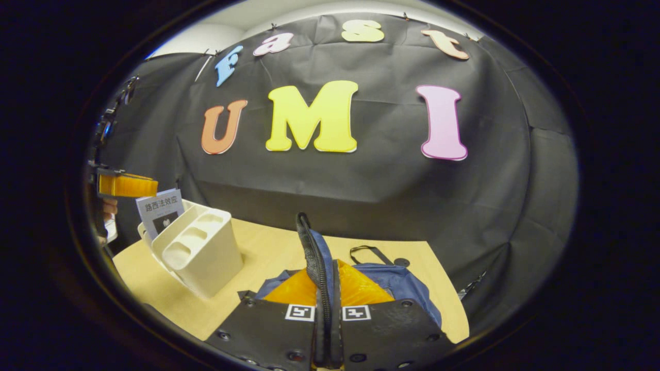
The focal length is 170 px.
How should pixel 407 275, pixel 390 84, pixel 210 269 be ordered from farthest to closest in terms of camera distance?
pixel 390 84
pixel 407 275
pixel 210 269

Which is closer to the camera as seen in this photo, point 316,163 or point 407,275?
point 407,275

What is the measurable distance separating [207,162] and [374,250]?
916mm

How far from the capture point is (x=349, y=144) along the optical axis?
1.794ft

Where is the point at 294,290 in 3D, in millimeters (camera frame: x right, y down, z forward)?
(-20, 62, 89)

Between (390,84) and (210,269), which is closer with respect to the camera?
(210,269)

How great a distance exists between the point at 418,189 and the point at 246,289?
64.9 centimetres

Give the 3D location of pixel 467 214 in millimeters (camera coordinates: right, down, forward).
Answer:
(553, 58, 498)

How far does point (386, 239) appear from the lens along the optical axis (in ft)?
2.13

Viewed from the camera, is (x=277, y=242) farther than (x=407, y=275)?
Yes

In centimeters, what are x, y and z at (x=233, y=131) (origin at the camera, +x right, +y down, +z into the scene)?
(-42.9, -36.3, 62.7)

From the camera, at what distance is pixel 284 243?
609mm

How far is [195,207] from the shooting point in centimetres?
43.0

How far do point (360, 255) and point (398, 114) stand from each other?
574mm

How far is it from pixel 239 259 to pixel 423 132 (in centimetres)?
74.5

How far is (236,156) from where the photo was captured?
2.181 feet

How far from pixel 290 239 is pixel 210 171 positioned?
23.06 inches

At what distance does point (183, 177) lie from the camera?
0.77m

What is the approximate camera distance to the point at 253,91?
55.6 centimetres

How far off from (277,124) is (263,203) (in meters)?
0.38

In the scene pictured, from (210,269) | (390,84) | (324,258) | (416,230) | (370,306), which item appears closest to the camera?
(370,306)

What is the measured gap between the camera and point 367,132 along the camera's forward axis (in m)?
0.52

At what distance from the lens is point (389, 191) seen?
0.56 meters
